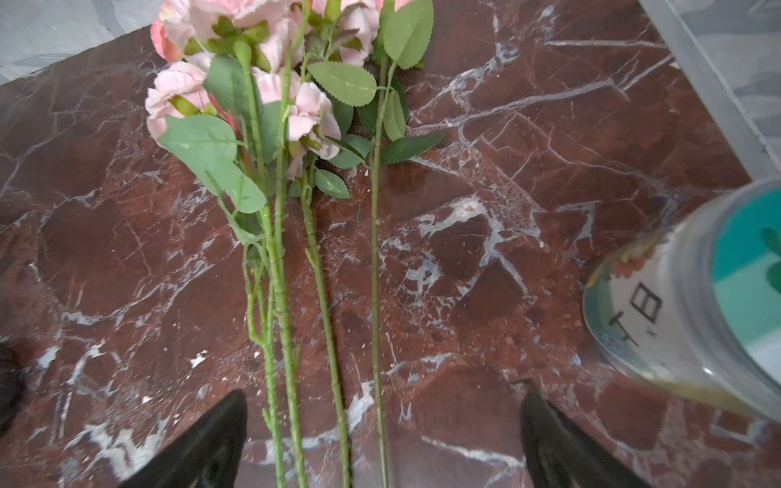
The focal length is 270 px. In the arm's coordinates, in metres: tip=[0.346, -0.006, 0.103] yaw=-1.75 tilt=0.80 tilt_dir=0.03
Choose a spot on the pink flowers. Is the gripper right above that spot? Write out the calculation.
Pink flowers: at (270, 85)
Going straight down, the gripper lands at: (412, 372)
Offset right in the image: about -0.082 m
Offset up in the image: about 0.169 m
Image right, in the arm's axes = (cos(yaw), sin(yaw)) = (cos(-1.75), sin(-1.75)) = (-0.178, -0.984)
Image up, in the arm's axes = (-sin(yaw), cos(yaw)) = (0.984, -0.178)
Move = offset right * image right + offset up * image up = -0.082 * (-0.178, -0.984) + 0.169 * (0.984, -0.178) = (0.181, 0.051) m
Target = tip + move = (0.346, -0.006) + (0.181, 0.051) = (0.527, 0.045) m
Length of the move = sqrt(0.181^2 + 0.051^2) = 0.188 m
Lined up (within 0.02 m)? 0.188 >= 0.02, so no
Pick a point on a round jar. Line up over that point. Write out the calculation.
Round jar: at (692, 295)
Going straight down, the gripper lands at: (412, 372)
Offset right in the image: about 0.114 m
Offset up in the image: about 0.035 m
Image right, in the arm's axes = (cos(yaw), sin(yaw)) = (cos(-1.75), sin(-1.75)) = (-0.178, -0.984)
Image up, in the arm's axes = (-sin(yaw), cos(yaw)) = (0.984, -0.178)
Move = offset right * image right + offset up * image up = 0.114 * (-0.178, -0.984) + 0.035 * (0.984, -0.178) = (0.014, -0.118) m
Target = tip + move = (0.346, -0.006) + (0.014, -0.118) = (0.360, -0.124) m
Length of the move = sqrt(0.014^2 + (-0.118)^2) = 0.119 m
Lined up already (within 0.02 m)? 0.119 >= 0.02, so no
